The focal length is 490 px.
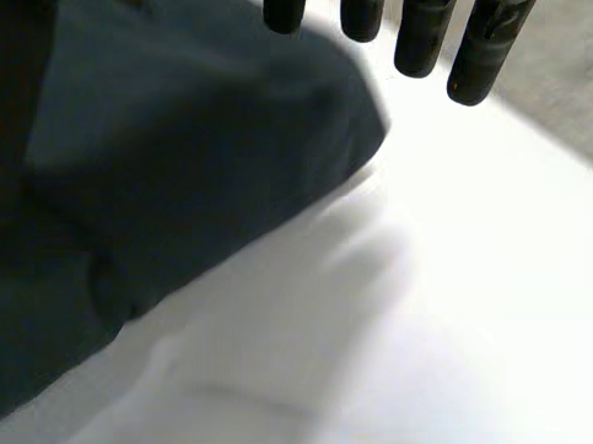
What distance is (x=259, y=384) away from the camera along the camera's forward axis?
15.9cm

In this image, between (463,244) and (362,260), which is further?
(463,244)

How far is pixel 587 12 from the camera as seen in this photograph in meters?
0.49

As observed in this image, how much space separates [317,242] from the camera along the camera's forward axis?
0.732ft

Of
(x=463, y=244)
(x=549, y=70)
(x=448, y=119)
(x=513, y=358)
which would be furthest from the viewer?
(x=549, y=70)

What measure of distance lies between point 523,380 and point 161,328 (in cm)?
15.8

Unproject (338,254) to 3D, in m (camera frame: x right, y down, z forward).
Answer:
(0.019, 0.015, 0.224)

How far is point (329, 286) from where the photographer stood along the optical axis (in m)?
0.21

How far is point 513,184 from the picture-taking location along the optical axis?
38.0cm

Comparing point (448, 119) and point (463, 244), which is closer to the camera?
point (463, 244)

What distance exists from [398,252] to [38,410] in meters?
0.17

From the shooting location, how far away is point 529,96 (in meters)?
0.54

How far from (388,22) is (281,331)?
1.718ft

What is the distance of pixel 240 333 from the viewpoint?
0.17 metres

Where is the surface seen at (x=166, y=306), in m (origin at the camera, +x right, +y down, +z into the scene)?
(-0.045, 0.029, 0.165)

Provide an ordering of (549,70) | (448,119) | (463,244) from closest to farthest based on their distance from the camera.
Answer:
(463,244) → (448,119) → (549,70)

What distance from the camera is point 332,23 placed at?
0.49 m

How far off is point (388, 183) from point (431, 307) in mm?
91

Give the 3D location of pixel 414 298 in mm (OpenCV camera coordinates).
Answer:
(53, 35, 224)

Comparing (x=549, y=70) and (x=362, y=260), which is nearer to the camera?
(x=362, y=260)

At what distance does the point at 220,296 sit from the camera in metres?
0.18

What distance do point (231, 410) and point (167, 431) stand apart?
0.02 metres

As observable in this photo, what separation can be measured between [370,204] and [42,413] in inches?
7.39
